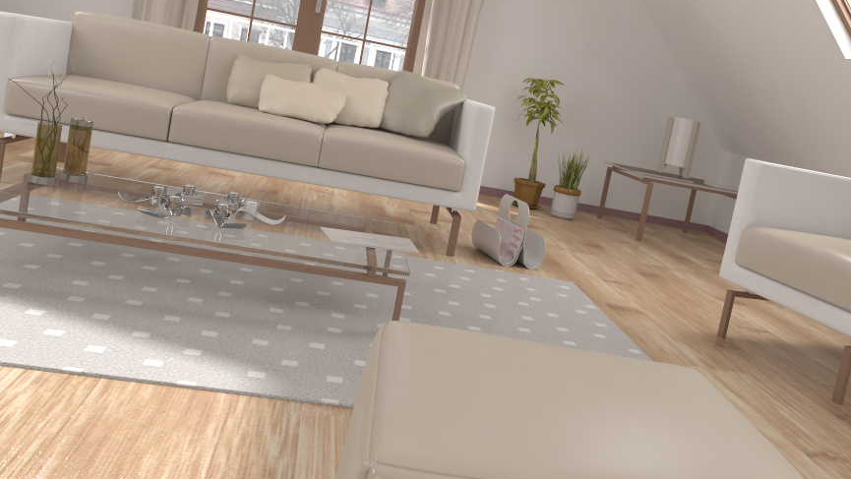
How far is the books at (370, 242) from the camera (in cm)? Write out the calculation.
Edges: (324, 234), (415, 246)
Actual span ≈ 27.5 cm
Span in the image = √((415 - 324)² + (246 - 234)²) = 92 px
Focal length ≈ 870 px
Distance = focal length · actual span / span in the image = 870 · 27.5 / 92 = 260.1 cm
